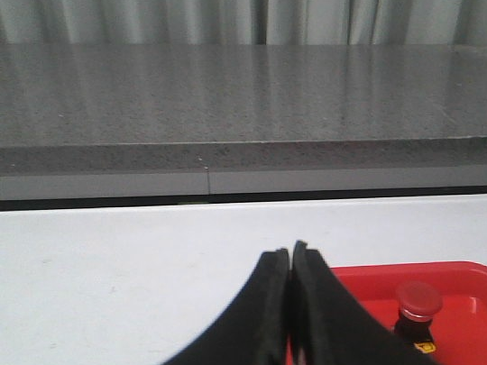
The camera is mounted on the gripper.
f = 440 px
Operator: Is the red button more than 0.06 m wide, edge to edge? Write 1 for yes and 0 for no.
Robot: 0
Operator: Estimate the distance from the camera to the red button. [m]
Robot: Somewhere near 0.370 m.
